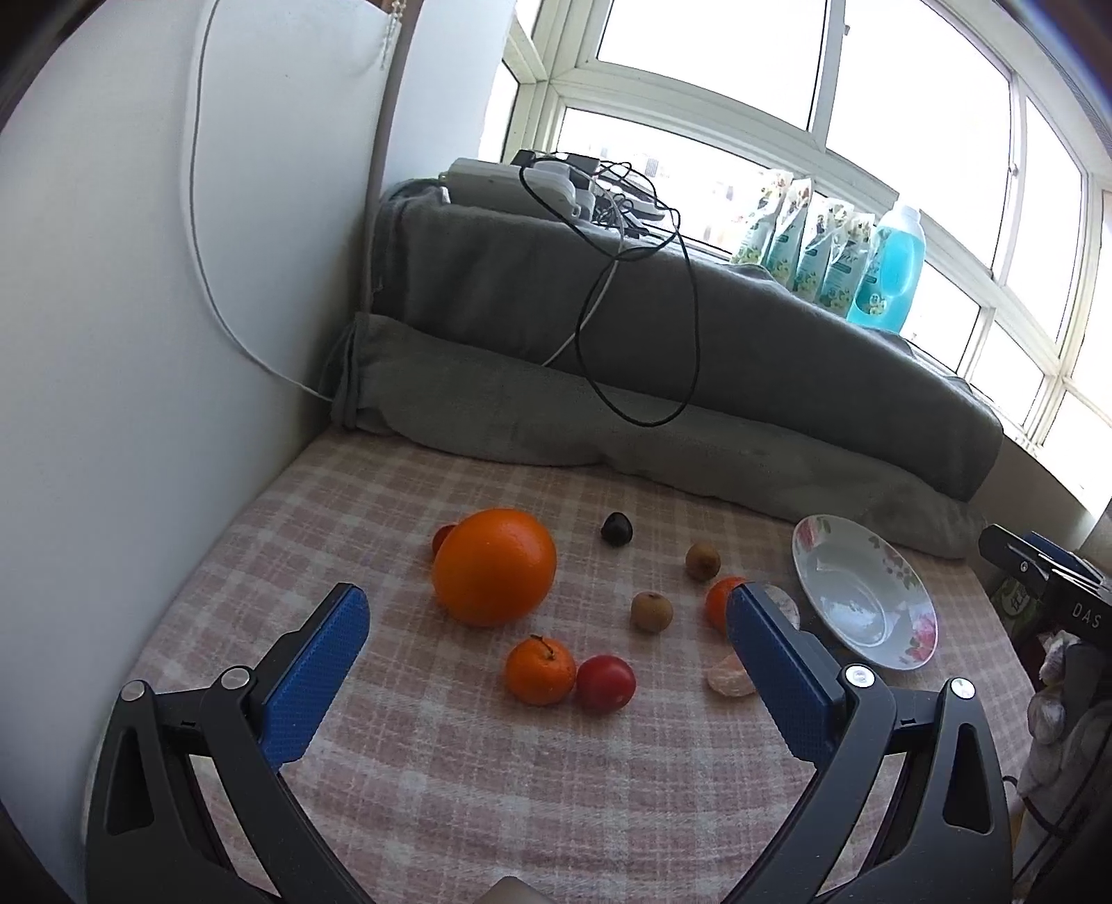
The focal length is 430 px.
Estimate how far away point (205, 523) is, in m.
0.222
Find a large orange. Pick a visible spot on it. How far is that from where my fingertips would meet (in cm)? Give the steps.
Where the fingertips would meet: pixel (547, 574), depth: about 13.1 cm
Large orange: pixel (495, 563), depth: about 21.1 cm
Ahead = object depth - fingertip depth = 21.1 - 13.1 = 8.0 cm
Right of the fingertips: about -2.6 cm
Down from the fingertips: about 1.6 cm
Straight-line distance = sqrt(ahead^2 + right^2 + down^2) = sqrt(8.0^2 + (-2.6)^2 + 1.6^2) = 8.6 cm
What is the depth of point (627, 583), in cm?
28.7
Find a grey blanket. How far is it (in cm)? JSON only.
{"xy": [504, 284], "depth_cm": 35.7}
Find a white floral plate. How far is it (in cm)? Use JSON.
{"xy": [862, 588], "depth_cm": 30.9}
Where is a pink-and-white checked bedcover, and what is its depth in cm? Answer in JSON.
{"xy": [438, 786], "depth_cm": 15.1}
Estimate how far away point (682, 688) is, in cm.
22.3
